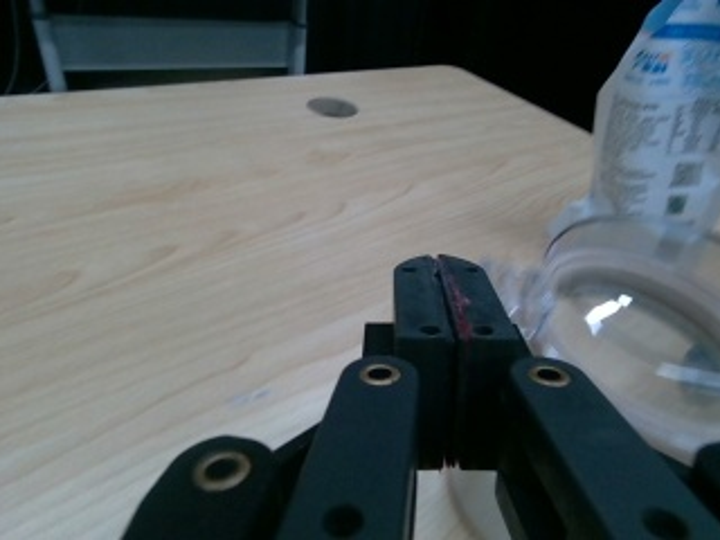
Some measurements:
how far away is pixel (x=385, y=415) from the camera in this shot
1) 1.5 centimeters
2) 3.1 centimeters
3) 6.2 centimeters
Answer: 3) 6.2 centimeters
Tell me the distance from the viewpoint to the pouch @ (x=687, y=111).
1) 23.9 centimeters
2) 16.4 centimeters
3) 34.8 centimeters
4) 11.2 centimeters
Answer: 1) 23.9 centimeters
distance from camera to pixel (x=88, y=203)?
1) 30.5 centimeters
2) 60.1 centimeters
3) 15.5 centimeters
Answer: 1) 30.5 centimeters
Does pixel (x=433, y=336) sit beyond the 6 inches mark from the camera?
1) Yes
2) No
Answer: 2) No
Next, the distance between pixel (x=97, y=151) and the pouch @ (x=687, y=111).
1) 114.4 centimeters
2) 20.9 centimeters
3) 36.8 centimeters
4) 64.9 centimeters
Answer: 3) 36.8 centimeters
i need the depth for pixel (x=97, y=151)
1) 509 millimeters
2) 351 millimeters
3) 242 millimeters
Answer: 2) 351 millimeters
